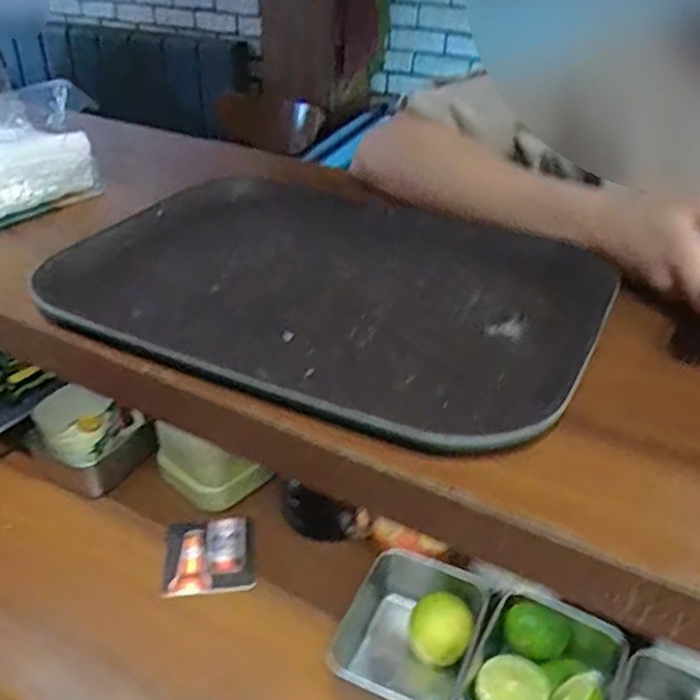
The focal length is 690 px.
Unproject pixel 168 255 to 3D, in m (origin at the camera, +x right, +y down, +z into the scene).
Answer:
(-0.128, -0.067, 0.489)

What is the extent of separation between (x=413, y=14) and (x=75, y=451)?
202.4 centimetres

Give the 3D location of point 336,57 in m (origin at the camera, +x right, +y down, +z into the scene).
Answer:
(-0.043, -0.928, 2.186)

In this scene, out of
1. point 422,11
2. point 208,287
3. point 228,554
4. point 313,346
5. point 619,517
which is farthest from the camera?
point 422,11

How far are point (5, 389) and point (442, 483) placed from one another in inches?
26.05

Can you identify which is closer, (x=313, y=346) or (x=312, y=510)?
(x=313, y=346)

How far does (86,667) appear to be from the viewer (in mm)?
655

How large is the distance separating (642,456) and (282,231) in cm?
31.6

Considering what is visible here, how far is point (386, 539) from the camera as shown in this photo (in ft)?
2.17

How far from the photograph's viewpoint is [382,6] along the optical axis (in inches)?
86.12

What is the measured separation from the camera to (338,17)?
2.12 m

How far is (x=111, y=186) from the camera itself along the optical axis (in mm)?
622

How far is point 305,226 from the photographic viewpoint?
1.773 feet

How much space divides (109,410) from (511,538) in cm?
58.3

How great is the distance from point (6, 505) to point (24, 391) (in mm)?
139

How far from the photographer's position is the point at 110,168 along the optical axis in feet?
2.03

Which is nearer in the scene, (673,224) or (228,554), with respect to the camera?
(673,224)

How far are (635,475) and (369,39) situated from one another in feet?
7.28

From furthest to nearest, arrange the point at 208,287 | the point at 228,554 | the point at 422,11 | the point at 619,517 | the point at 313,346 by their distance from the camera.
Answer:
1. the point at 422,11
2. the point at 228,554
3. the point at 208,287
4. the point at 313,346
5. the point at 619,517

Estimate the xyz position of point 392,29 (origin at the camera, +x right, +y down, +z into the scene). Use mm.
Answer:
(140, -1056, 2271)

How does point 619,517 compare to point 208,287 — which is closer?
point 619,517

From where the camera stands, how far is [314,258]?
19.56 inches

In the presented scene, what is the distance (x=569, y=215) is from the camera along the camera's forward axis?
0.49m
